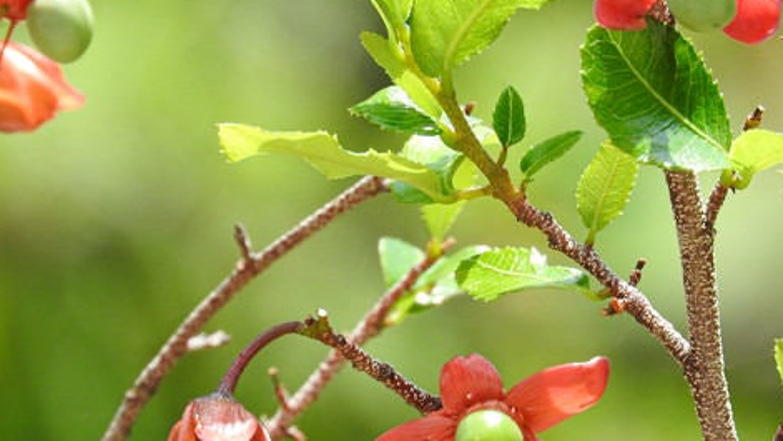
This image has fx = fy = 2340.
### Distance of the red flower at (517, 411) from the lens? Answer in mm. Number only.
242

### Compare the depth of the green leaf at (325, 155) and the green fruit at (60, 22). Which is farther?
green fruit

